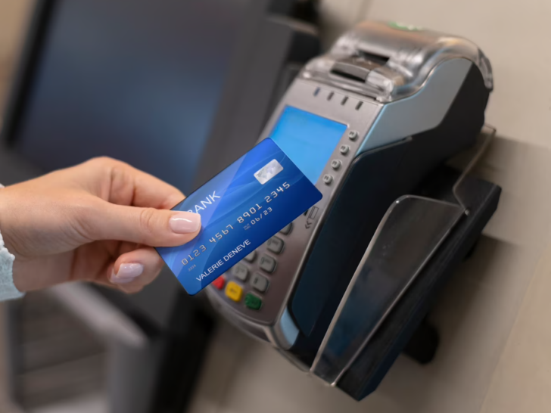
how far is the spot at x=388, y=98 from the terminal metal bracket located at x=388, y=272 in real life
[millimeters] 85
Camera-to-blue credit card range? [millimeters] 453
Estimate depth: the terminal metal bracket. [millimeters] 458
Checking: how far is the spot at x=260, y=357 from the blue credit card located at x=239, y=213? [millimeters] 156
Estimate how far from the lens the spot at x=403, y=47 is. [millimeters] 461
